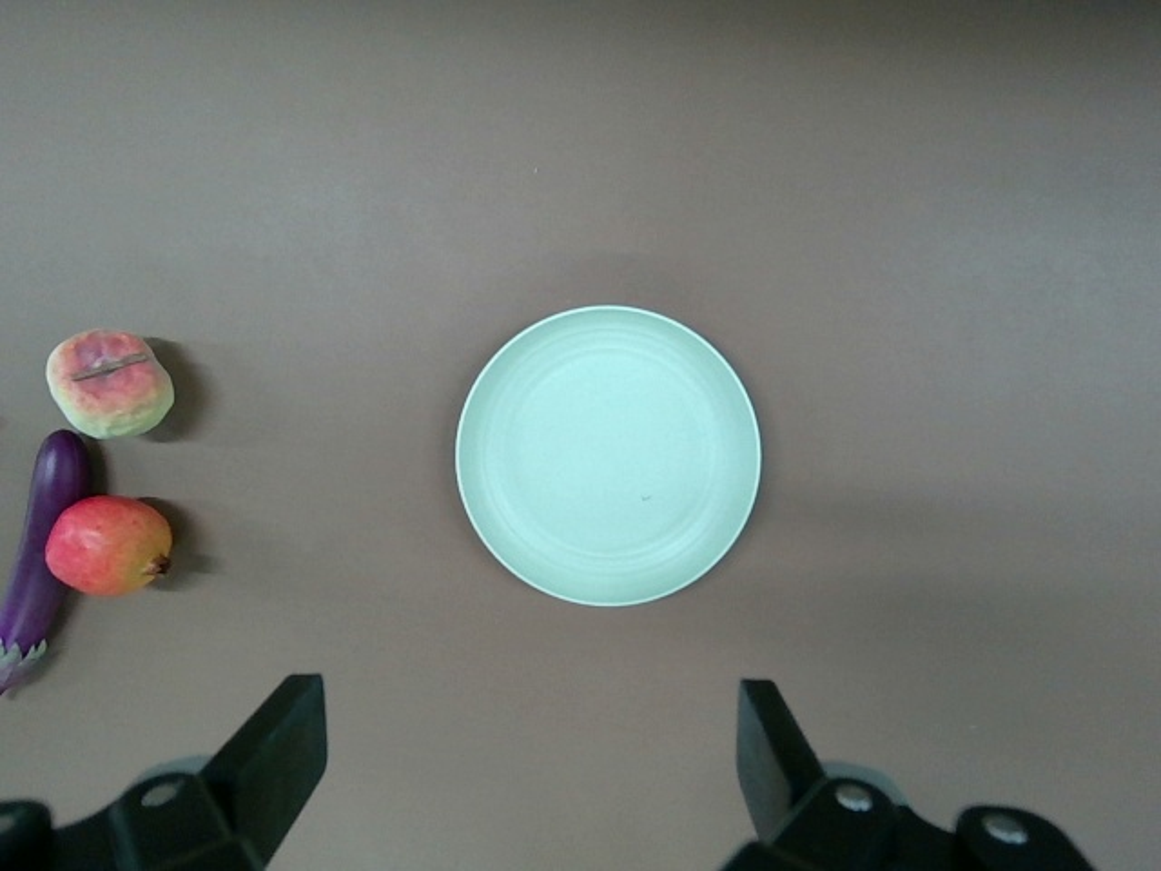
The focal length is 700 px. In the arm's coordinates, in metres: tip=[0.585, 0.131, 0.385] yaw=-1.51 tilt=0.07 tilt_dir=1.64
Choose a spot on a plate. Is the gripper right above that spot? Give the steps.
Plate: pixel (610, 445)
Going straight down, the gripper lands at: (600, 457)
Gap right in the picture ≈ 0.008 m
Gap up in the picture ≈ 0.009 m
Picture right, in the arm's axes = (cos(yaw), sin(yaw)) = (cos(-1.51), sin(-1.51)) = (0.061, -0.998)
Picture up, in the arm's axes = (-sin(yaw), cos(yaw)) = (0.998, 0.061)
Move = gap right * picture right + gap up * picture up = 0.008 * (0.061, -0.998) + 0.009 * (0.998, 0.061) = (0.009, -0.007) m
New position = tip + move = (0.585, 0.131) + (0.009, -0.007) = (0.594, 0.124) m
Length of the move = sqrt(0.009^2 + (-0.007)^2) = 0.011 m
Lined up (within 0.02 m)? 0.011 < 0.02, so yes
